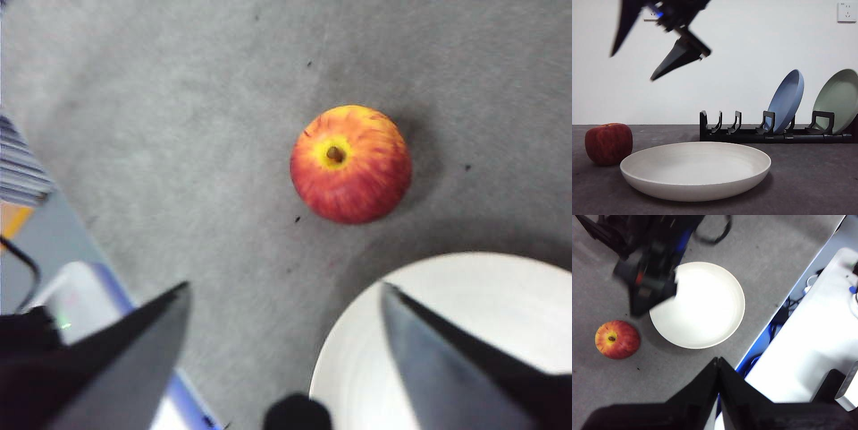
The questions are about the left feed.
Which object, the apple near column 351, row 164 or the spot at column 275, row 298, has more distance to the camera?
the spot at column 275, row 298

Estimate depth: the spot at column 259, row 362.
Roughly 29.5 cm.

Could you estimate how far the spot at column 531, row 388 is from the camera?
6.6 cm from the camera.

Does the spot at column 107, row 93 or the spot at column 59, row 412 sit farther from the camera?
the spot at column 107, row 93

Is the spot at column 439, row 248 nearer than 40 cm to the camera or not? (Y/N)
Y

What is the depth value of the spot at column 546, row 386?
Depth: 6.3 cm.

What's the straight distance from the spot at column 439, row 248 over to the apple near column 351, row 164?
About 8.6 cm, straight-line.

